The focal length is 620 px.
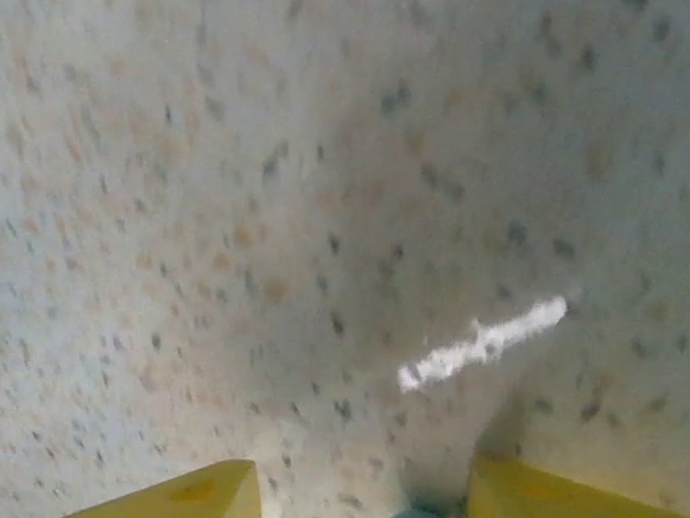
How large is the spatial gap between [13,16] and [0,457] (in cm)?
12.1

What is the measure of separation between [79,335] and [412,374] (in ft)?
0.209

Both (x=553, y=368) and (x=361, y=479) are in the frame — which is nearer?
(x=553, y=368)

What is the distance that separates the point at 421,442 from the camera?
0.306ft

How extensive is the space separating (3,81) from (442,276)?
0.066m

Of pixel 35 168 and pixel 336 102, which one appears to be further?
pixel 35 168

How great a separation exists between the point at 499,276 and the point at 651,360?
0.020 m

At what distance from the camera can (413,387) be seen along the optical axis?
0.088 metres

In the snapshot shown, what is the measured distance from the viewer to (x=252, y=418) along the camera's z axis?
0.107m

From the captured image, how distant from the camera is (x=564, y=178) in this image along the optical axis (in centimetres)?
6.3

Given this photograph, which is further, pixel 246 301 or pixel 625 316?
pixel 246 301

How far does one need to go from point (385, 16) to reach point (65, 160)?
0.177ft

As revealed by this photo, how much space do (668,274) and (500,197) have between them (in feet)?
0.063

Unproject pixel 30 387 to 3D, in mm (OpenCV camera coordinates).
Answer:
(-67, 27, 132)

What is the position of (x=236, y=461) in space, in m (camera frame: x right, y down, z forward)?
(-0.015, 0.029, 0.088)

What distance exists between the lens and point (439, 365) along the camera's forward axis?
84 millimetres

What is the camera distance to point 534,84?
2.34 inches

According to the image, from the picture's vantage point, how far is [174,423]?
0.384 ft

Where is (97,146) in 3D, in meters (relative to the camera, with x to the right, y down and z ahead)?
(-0.035, -0.016, 0.087)

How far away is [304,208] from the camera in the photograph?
0.078 m

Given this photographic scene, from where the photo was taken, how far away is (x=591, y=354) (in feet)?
0.240
